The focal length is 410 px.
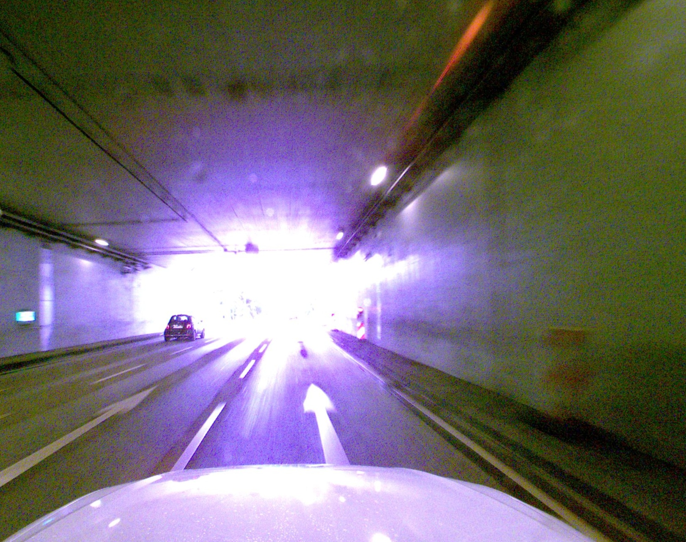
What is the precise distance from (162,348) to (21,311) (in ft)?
17.6

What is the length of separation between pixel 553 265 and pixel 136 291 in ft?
78.1

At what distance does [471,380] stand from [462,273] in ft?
6.37

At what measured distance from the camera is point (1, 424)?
16.3 feet

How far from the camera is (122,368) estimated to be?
1035cm

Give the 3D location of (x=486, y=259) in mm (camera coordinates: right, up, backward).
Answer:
(2281, 160, -7192)

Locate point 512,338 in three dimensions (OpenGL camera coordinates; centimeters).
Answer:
(244, -102, -642)

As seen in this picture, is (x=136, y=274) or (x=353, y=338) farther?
(x=136, y=274)

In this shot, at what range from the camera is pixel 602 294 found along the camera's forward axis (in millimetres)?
4722

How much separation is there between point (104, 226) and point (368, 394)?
13284 mm

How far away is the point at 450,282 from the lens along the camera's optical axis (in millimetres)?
8668

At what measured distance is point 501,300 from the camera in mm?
6718

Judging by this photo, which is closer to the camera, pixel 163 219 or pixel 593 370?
pixel 593 370

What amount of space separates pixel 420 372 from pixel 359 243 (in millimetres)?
11143

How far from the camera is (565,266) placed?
5276 millimetres

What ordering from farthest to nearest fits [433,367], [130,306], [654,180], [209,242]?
[130,306]
[209,242]
[433,367]
[654,180]

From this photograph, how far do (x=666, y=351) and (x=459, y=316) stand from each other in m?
4.33

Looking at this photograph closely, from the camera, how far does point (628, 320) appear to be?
4.41 meters

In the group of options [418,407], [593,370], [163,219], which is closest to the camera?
[593,370]

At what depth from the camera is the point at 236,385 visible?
7952 mm

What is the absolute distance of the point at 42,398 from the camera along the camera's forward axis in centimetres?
663

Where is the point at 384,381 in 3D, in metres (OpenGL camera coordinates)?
(0.79, -2.22, -8.31)
